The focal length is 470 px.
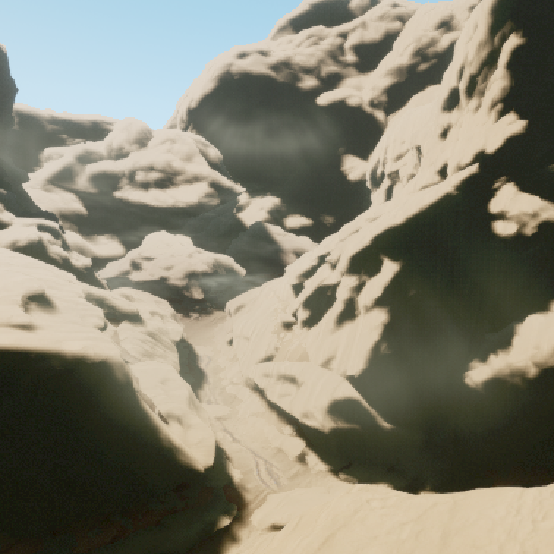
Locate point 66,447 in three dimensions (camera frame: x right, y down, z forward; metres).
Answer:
(-9.91, 8.18, 21.97)

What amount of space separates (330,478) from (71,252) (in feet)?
115

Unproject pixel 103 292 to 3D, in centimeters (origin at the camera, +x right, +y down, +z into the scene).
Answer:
(-1503, 164, 4221)

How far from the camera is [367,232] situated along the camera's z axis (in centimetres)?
3494

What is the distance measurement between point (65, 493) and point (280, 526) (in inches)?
456

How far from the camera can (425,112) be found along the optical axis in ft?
188

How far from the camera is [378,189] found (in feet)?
211

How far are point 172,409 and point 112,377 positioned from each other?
204 inches

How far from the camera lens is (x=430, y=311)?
31.3m

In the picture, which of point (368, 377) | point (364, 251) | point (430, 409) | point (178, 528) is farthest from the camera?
point (364, 251)

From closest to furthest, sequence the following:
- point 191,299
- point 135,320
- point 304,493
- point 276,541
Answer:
1. point 276,541
2. point 304,493
3. point 135,320
4. point 191,299

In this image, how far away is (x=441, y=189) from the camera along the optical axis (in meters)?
32.8

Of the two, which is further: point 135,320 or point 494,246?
point 135,320

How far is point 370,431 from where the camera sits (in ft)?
102

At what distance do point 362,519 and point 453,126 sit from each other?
38.5 m

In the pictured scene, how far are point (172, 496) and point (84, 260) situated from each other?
3145 centimetres

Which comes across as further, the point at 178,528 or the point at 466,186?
the point at 466,186

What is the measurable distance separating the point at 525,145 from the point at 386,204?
36.5 feet

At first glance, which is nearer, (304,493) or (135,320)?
(304,493)

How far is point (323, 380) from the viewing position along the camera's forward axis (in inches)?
1318

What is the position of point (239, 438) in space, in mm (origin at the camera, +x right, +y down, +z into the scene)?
(-2760, 12285, 34158)

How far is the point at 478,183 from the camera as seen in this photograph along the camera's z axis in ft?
114

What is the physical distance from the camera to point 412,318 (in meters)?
31.4
